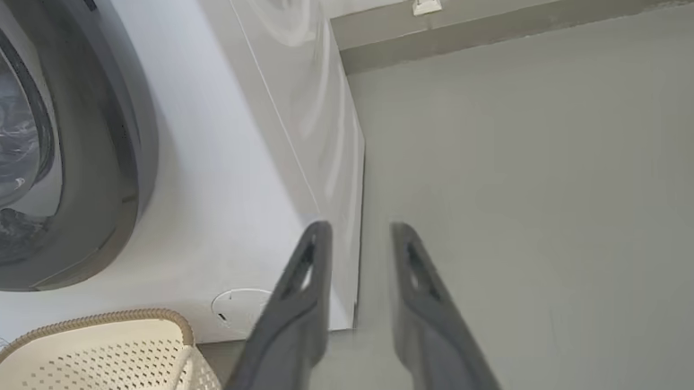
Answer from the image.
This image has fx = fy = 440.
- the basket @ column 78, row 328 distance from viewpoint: 0.517 m
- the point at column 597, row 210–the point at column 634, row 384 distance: 0.229 m
